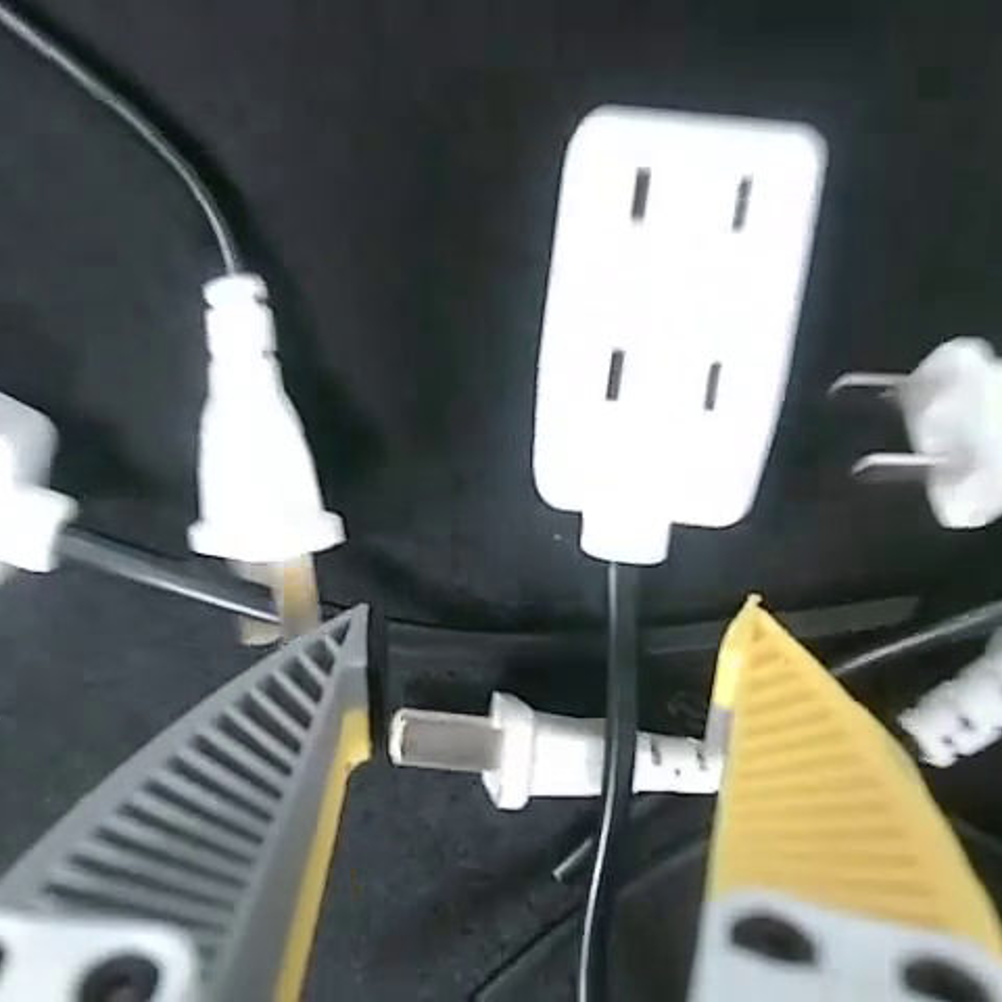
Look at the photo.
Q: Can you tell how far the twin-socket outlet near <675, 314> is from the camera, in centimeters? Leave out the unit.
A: 11.7
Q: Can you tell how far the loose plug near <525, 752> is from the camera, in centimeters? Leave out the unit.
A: 14.2
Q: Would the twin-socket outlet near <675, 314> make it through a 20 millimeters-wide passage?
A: No.
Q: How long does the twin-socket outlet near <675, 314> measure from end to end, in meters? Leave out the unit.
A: 0.056
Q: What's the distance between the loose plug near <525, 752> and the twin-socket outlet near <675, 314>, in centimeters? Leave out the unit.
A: 6.8
